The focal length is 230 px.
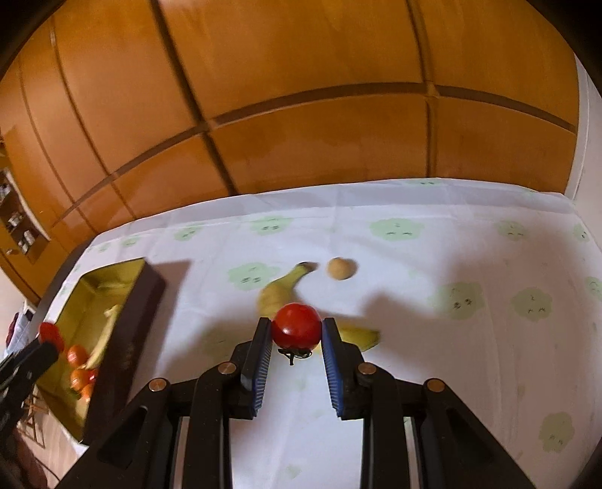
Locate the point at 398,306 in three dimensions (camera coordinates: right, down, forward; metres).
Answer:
(0.100, 0.042, 0.208)

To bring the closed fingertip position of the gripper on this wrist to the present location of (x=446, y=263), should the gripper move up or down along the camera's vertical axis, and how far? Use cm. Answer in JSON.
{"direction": "up", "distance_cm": 3.6}

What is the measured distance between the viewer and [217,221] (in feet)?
1.282

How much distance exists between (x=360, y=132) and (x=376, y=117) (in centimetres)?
3.8

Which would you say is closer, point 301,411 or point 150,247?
point 301,411

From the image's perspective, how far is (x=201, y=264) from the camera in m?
0.323

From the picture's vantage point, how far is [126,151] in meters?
0.398

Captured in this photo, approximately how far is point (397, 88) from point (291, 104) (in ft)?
0.544

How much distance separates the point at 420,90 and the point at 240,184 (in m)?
0.374

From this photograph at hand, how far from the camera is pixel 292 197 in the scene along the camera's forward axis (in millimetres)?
377

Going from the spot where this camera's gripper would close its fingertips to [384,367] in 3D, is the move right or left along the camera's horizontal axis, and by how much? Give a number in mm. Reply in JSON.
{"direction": "right", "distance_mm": 74}

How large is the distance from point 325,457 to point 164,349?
215 mm

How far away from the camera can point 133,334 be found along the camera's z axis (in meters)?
0.228

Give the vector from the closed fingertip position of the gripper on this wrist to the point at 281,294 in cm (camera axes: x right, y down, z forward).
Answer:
(-1.5, -0.4, 10.1)

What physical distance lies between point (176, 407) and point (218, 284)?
0.235 m

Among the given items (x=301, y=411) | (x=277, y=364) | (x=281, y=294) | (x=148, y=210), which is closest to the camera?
(x=301, y=411)

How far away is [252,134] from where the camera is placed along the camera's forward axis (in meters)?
0.352

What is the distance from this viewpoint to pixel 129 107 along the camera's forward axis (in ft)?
1.012

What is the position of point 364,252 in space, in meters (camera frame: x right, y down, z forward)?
(0.079, -0.012, 0.263)

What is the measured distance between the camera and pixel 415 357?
17.0 cm

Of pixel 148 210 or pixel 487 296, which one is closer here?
pixel 487 296

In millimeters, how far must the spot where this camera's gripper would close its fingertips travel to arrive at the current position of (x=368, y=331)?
79

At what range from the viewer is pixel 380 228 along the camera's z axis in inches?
11.13

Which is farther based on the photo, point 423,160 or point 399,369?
point 423,160

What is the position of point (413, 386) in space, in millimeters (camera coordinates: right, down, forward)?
(44, 46, 69)

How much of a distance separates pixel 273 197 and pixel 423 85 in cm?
31.7

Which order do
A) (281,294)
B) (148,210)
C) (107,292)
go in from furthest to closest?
1. (148,210)
2. (107,292)
3. (281,294)
